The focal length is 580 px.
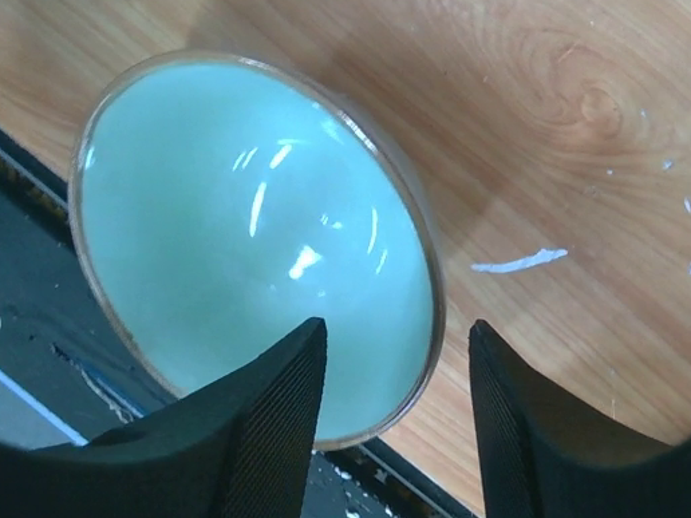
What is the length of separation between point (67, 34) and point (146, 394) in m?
0.18

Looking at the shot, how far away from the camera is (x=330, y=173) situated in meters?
0.18

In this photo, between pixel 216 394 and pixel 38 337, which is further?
pixel 38 337

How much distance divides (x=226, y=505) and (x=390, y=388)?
0.09 m

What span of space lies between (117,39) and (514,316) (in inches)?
7.19

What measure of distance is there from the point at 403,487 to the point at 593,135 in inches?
7.39

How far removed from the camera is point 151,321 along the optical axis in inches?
7.64

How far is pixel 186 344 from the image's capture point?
196mm

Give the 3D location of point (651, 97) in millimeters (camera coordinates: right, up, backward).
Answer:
(87, 46, -154)

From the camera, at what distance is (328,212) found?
0.19 m

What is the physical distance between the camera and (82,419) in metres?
0.34

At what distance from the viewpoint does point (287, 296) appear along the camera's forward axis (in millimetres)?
198

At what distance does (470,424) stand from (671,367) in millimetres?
82

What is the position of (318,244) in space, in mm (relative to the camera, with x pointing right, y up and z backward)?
(-8, 5, -194)

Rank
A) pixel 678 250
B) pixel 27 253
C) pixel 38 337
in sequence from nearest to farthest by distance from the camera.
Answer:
1. pixel 678 250
2. pixel 27 253
3. pixel 38 337

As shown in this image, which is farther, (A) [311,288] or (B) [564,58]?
(A) [311,288]

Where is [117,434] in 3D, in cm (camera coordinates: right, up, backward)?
(-3.1, -2.4, -8.3)

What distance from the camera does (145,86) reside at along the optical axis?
0.15 metres

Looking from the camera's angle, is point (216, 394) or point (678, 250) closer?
point (216, 394)

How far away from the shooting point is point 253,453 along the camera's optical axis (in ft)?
0.28

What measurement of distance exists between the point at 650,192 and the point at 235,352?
0.465 ft

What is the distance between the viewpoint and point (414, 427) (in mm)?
245

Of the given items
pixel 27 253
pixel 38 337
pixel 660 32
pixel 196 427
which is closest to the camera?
pixel 196 427
